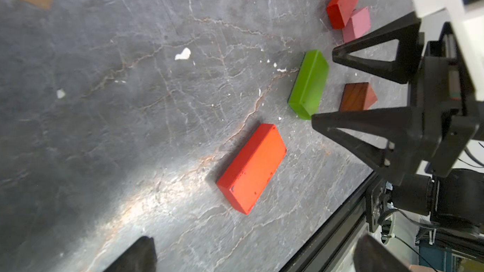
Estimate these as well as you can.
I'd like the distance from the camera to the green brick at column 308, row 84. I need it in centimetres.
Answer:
Depth: 22.0 centimetres.
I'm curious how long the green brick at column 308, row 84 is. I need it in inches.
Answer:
That's around 2.6 inches.
